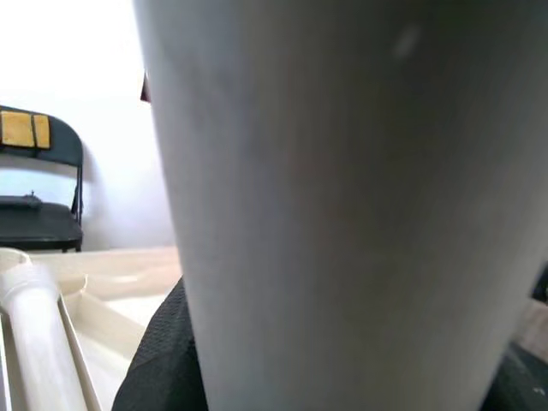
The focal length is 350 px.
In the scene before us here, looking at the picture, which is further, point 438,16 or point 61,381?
point 61,381

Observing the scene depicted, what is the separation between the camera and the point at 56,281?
0.35m

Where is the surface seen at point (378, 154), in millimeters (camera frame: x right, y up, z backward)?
(13, 6, -42)

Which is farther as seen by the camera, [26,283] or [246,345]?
[26,283]

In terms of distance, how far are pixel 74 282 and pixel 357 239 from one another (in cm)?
39.8

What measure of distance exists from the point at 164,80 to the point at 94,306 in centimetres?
36.1

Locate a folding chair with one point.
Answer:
[38,224]

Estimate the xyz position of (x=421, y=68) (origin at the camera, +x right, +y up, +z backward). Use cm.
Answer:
(1.6, 1.5, -3.9)

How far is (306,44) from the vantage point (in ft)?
0.13

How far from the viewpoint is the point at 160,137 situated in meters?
0.05

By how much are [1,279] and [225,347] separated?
402 millimetres

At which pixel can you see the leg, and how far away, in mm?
(342, 196), 45 mm

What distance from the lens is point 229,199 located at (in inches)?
1.92

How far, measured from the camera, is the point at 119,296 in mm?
387

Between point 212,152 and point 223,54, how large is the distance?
0.041 ft

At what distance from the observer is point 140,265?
17.95 inches

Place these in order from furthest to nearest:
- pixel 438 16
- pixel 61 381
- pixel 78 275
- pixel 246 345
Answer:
pixel 78 275, pixel 61 381, pixel 246 345, pixel 438 16

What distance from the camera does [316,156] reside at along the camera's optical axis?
43mm

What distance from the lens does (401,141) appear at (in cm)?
4.2
